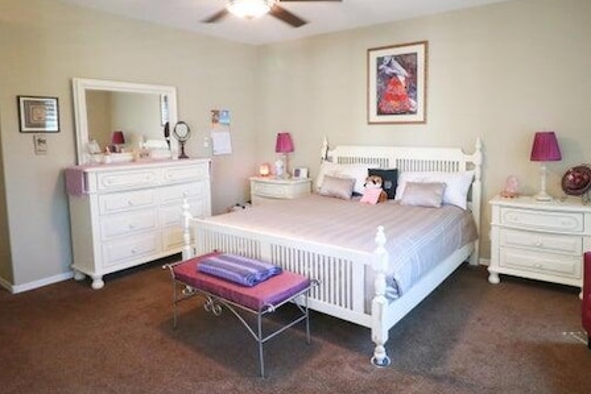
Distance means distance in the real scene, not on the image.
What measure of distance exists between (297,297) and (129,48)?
329cm

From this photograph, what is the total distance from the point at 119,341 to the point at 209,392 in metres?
0.93

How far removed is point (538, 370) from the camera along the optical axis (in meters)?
2.27

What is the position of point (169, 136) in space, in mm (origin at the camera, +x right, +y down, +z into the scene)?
(-1466, -732, 4647)

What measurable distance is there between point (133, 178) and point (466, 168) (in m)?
3.41

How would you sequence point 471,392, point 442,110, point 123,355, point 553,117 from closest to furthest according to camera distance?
point 471,392 → point 123,355 → point 553,117 → point 442,110

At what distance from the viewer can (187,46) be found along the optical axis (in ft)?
15.5

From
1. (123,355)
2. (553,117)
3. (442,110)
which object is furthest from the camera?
(442,110)

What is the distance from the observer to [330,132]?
502 cm

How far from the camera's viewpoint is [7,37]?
350 cm

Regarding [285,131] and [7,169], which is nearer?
[7,169]

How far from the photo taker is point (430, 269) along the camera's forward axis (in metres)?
2.95

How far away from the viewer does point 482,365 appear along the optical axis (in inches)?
93.1

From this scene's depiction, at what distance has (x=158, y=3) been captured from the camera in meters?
3.72

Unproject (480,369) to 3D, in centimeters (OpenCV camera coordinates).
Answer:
(113, 104, 233)

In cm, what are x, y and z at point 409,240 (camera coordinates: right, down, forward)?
(84, 31, 276)

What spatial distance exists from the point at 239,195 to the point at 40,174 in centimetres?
241

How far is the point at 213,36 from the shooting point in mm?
4967

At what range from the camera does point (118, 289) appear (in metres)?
3.80

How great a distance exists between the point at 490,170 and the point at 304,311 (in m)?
2.38

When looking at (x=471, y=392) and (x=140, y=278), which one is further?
(x=140, y=278)

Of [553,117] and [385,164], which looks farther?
[385,164]

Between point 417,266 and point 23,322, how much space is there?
9.97 feet
